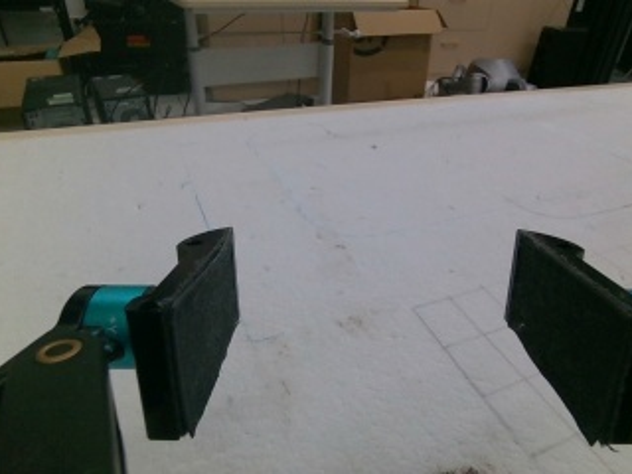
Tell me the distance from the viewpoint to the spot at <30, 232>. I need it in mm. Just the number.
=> 233
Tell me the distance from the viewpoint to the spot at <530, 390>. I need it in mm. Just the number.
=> 154
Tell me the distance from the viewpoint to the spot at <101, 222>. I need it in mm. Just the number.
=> 242
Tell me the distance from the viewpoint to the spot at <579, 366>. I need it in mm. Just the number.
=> 77
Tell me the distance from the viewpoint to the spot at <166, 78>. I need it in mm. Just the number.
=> 2362
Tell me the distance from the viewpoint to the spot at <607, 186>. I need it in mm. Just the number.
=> 295
